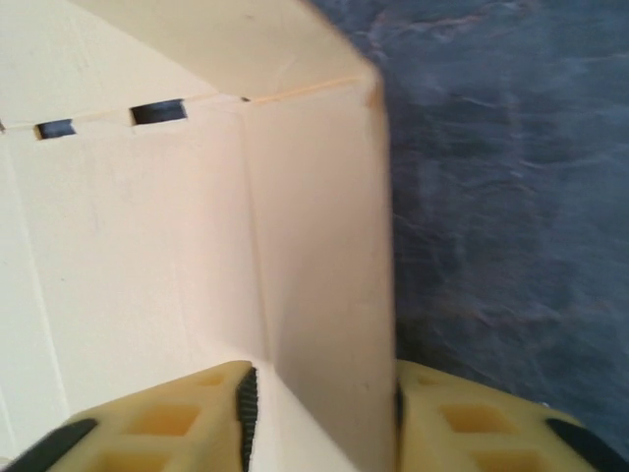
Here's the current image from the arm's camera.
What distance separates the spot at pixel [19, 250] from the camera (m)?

The z-distance from the camera to the spot at pixel [19, 250] is 0.139 m.

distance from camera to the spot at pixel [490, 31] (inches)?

The distance between the lens and the spot at pixel [490, 31] is 3.0 in.

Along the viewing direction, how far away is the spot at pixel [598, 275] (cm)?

The depth of the spot at pixel [598, 275] is 7.9 cm.

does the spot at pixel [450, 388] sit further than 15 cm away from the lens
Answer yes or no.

no

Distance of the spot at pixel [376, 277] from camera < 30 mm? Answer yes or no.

no

